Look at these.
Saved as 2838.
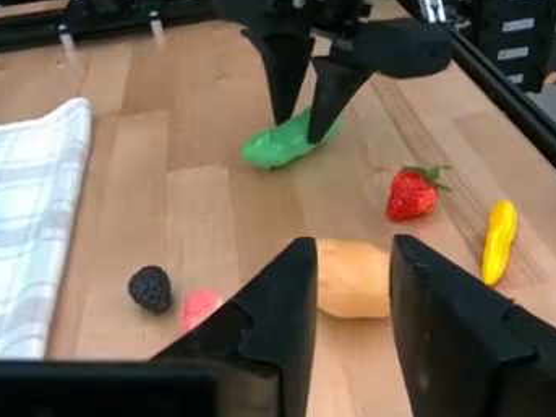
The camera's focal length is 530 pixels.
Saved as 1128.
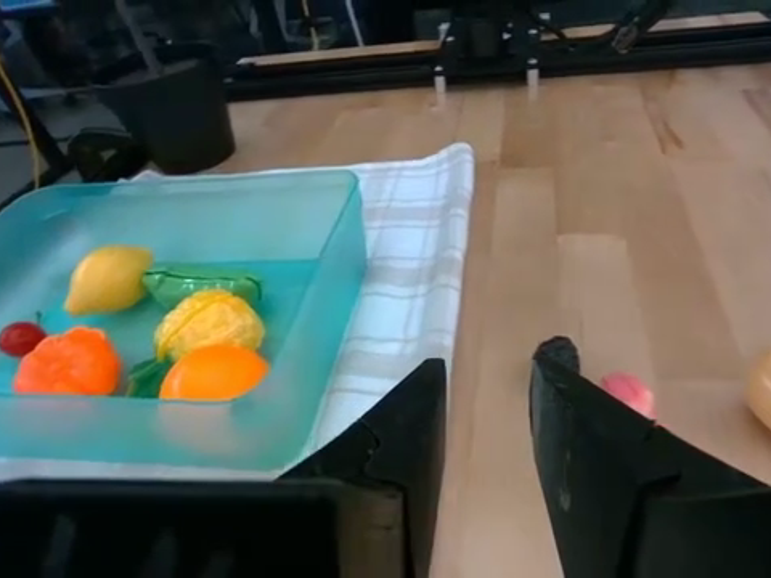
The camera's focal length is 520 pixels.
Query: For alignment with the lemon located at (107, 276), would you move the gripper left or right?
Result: Left.
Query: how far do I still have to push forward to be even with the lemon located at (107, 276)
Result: Approx. 22.5 cm.
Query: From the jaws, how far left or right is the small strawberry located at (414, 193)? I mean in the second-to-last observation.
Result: Right 5.6 cm.
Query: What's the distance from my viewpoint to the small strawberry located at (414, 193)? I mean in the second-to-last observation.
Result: Approx. 33.2 cm.
